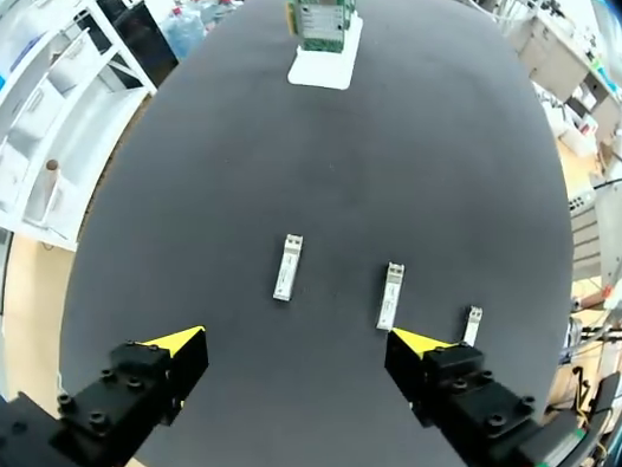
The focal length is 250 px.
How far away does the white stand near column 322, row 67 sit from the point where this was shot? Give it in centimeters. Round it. Looks like 28cm.
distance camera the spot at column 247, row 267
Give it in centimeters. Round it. Roughly 22cm.
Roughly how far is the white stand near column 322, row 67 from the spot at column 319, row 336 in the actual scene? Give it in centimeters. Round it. Approximately 32cm.
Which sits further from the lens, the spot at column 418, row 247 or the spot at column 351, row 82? The spot at column 351, row 82 is further away.
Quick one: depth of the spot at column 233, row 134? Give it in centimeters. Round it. Its depth is about 26cm.
